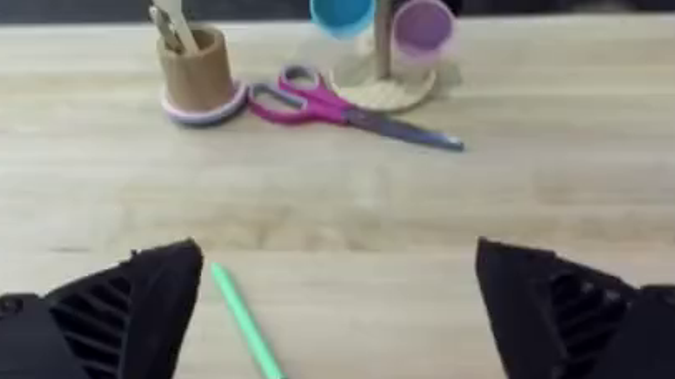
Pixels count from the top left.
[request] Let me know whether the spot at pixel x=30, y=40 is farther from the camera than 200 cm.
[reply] nope
